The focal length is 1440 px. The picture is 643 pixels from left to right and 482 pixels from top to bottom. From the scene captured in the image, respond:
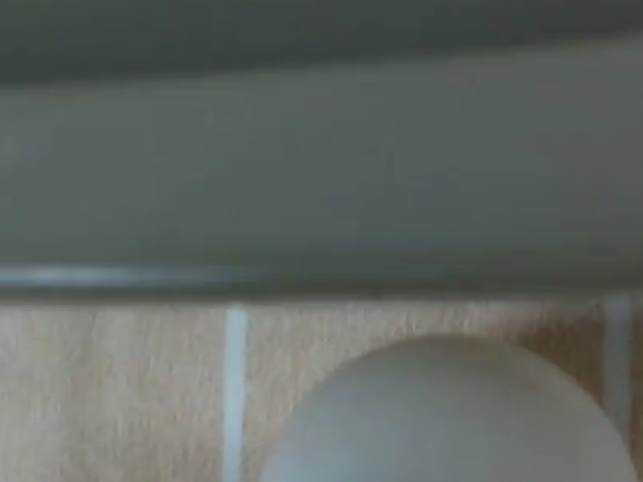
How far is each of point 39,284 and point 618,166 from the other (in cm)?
3.8

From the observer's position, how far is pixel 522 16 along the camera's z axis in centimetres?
18.1

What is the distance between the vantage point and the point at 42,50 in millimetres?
201

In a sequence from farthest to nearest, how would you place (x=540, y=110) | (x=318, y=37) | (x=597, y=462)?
1. (x=318, y=37)
2. (x=597, y=462)
3. (x=540, y=110)

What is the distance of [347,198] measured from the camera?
0.290ft

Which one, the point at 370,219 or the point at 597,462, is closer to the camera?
the point at 370,219

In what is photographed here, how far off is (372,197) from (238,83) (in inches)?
0.47

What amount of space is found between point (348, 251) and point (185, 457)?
102 millimetres

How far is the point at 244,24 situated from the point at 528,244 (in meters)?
0.113

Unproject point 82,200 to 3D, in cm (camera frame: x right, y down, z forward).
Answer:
(-1.6, -0.3, 9.4)

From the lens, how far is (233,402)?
0.605 feet

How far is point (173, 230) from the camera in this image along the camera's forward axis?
0.301 ft

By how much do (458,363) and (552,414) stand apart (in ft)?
0.034

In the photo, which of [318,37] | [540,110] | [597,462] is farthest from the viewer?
[318,37]

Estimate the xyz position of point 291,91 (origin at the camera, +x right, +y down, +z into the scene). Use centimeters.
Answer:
(-0.2, -0.9, 9.1)

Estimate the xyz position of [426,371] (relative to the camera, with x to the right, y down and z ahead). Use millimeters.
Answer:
(10, 13, 145)

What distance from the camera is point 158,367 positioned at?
18.8 cm

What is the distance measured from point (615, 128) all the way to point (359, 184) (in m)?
0.015

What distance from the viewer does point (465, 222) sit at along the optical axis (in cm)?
8.6

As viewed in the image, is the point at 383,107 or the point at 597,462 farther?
the point at 597,462

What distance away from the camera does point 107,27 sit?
19.9cm

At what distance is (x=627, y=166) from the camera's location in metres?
0.084
